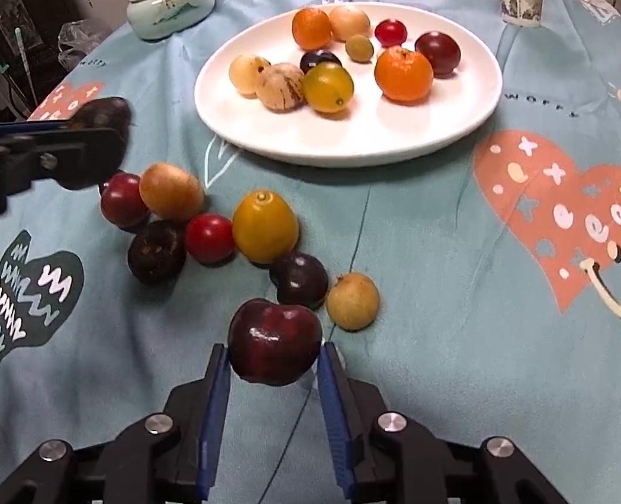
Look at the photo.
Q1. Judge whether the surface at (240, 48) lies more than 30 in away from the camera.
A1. no

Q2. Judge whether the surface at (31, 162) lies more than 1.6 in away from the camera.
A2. yes

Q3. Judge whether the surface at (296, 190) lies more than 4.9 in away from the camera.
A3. yes

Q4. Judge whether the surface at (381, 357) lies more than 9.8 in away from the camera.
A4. no

